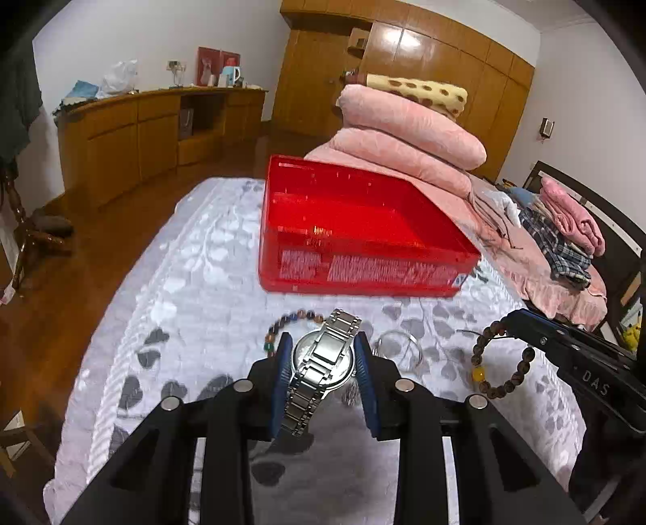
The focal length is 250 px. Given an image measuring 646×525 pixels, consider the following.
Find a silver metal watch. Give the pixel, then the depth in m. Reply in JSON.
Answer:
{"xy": [321, 360], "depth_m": 0.110}

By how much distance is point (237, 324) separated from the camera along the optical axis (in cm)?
19.2

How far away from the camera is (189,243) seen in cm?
24.9

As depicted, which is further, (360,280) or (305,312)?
(360,280)

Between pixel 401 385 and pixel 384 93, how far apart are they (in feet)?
3.436

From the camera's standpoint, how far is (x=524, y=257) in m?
0.756

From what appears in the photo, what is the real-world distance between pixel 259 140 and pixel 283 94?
53.31 inches

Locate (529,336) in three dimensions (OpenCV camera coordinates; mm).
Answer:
(143, 43, 123)

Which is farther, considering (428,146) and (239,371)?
(428,146)

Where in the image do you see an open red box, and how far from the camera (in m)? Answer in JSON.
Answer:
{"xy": [359, 230], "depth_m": 0.358}

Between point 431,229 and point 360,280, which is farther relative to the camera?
point 431,229

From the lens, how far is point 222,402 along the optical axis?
66mm

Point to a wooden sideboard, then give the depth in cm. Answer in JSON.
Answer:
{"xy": [141, 133], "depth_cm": 100.2}

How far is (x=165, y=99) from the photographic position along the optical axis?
1.027 meters

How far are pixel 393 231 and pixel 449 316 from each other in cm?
17.8

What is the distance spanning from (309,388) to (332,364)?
15mm

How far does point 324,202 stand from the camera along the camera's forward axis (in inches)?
15.99

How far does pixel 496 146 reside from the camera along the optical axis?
2.438m

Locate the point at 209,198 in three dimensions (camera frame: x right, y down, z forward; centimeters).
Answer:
(-17.2, -11.4, 33.4)

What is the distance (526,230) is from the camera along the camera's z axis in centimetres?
95.6
